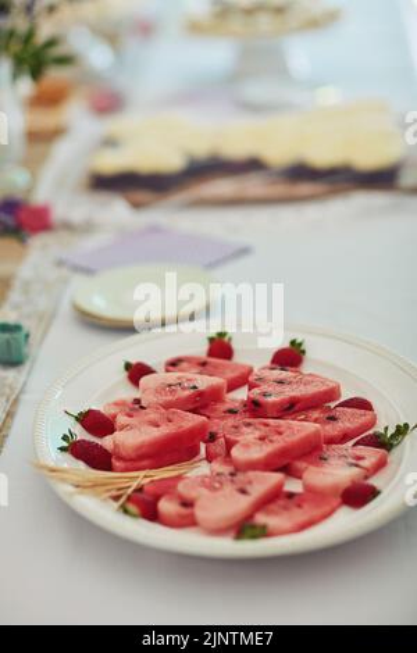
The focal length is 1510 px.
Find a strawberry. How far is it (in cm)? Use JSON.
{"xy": [86, 452], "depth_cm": 126.5}
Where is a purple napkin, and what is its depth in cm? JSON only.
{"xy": [154, 250], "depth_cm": 177.3}
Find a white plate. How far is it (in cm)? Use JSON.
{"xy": [121, 293], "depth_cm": 161.5}
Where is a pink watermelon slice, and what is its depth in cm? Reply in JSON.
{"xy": [156, 434], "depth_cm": 125.5}
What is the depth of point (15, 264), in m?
1.756
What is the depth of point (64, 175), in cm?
205.7
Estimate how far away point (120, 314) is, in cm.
156.4
